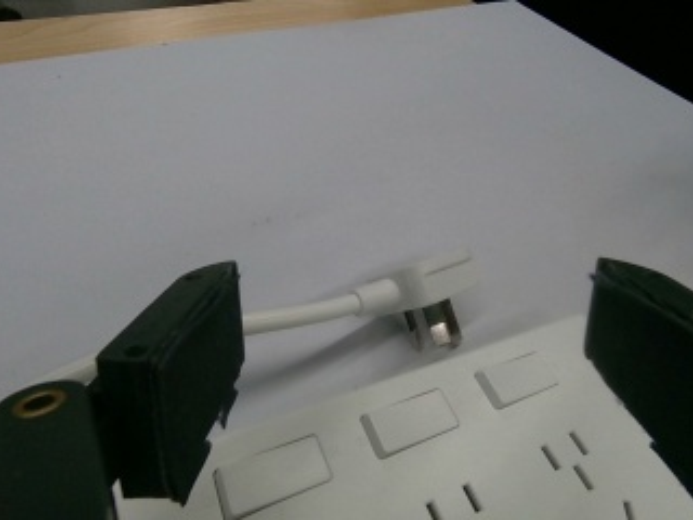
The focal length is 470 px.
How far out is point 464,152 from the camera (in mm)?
294

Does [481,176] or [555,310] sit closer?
[555,310]

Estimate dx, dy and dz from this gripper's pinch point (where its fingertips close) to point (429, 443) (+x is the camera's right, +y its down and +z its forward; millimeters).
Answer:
(11, 48, 28)

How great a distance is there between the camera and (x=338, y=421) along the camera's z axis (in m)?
0.14

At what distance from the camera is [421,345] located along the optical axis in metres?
0.19

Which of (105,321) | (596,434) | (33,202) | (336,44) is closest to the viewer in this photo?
(596,434)

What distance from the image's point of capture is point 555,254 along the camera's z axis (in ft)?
0.81

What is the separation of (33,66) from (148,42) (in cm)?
9.2

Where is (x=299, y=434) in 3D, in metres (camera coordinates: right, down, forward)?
(-0.013, 0.051, 0.137)

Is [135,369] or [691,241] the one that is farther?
[691,241]

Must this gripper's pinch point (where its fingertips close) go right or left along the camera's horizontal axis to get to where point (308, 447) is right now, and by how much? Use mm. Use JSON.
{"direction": "left", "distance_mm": 25}

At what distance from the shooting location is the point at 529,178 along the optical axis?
0.945ft

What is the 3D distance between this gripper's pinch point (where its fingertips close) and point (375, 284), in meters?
0.06

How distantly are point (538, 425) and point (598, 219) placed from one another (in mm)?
169

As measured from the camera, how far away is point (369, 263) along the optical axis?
0.717 feet

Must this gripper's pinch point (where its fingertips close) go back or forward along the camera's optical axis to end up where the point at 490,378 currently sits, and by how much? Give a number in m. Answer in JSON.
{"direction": "forward", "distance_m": 0.043}

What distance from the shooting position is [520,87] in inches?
14.68

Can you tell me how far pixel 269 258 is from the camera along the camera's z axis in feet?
0.69

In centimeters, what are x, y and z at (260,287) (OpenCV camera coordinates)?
(-3.6, 1.1, 19.9)

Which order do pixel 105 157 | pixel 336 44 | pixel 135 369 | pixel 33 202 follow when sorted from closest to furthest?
pixel 135 369 < pixel 33 202 < pixel 105 157 < pixel 336 44

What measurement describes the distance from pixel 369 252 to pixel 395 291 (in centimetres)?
5.1

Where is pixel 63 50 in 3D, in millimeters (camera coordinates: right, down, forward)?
(-190, -141, 322)

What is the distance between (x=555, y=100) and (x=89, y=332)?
1.180ft

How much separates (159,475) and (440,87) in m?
0.33

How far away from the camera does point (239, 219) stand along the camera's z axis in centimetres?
22.3

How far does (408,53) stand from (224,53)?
14.6 cm

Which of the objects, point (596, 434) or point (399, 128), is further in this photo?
point (399, 128)
